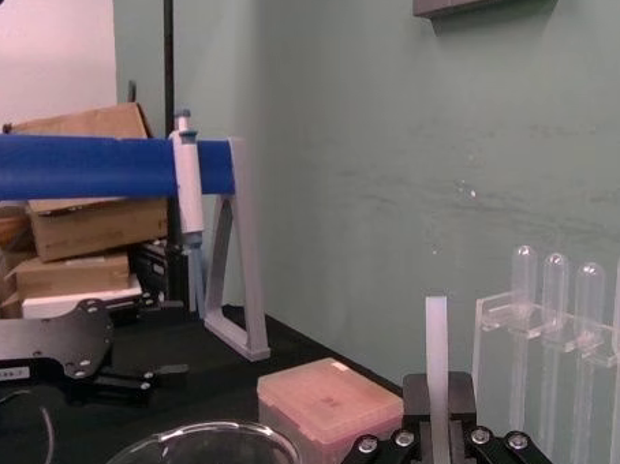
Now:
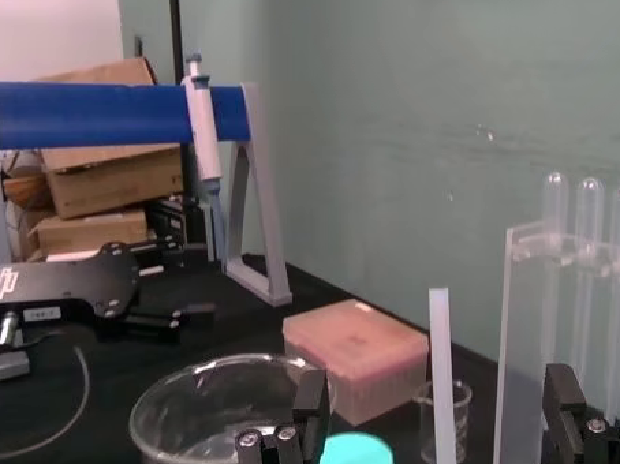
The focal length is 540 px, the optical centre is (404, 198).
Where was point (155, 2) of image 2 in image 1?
[150, 49]
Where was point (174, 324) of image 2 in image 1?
[145, 385]
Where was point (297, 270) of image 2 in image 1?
[277, 324]
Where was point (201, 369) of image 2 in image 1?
[167, 436]
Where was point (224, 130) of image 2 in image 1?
[209, 184]
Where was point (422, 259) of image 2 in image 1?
[404, 314]
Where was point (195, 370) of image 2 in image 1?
[161, 438]
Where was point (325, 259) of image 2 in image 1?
[308, 310]
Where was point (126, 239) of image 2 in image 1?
[105, 289]
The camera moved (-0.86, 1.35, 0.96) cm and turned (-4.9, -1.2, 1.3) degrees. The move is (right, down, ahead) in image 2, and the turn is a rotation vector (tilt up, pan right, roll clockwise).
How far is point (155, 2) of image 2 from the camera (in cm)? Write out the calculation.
In image 1: (150, 49)
Lens distortion: small
With the camera's turn undone = (150, 49) rotated by (4.9, 1.2, -1.3) degrees = (153, 6)
Disparity in y = 6 - 2 = 4 px, too small to triangulate
Depth ≈ 199.5 cm
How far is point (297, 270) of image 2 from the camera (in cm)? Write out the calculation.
In image 1: (277, 324)
Lens distortion: small
With the camera's turn undone = (277, 324) rotated by (4.9, 1.2, -1.3) degrees = (293, 278)
Disparity in y = 278 - 270 = 8 px, too small to triangulate
Depth ≈ 79.9 cm
